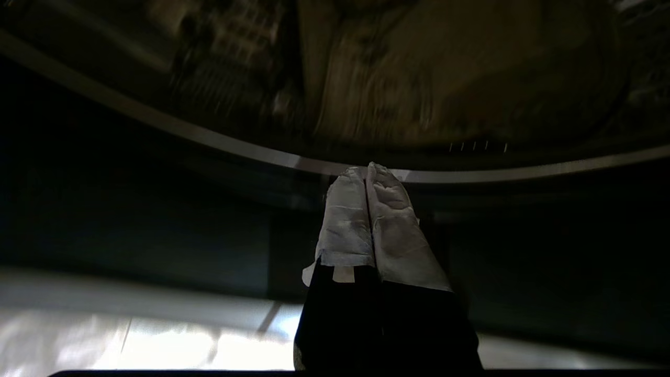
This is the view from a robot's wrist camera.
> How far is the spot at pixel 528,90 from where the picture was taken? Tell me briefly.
The spot at pixel 528,90 lies at roughly 25.0 centimetres from the camera.
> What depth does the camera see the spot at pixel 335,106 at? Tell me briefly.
The camera is separated from the spot at pixel 335,106 by 28.1 centimetres.
